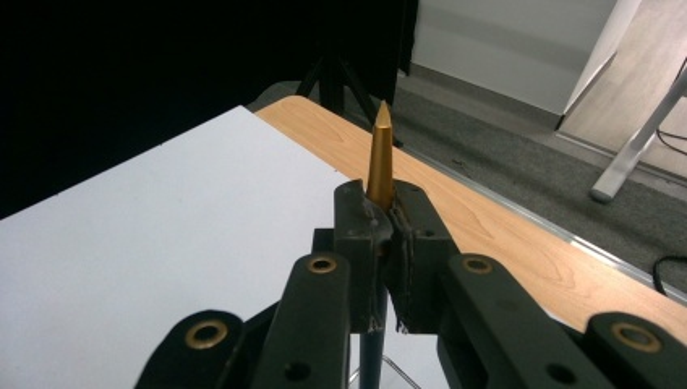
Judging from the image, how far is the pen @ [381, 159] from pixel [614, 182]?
154.3 cm
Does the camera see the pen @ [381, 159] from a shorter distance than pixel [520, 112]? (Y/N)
Y
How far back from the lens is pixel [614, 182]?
127.9 cm
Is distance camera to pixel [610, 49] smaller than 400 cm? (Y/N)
Y
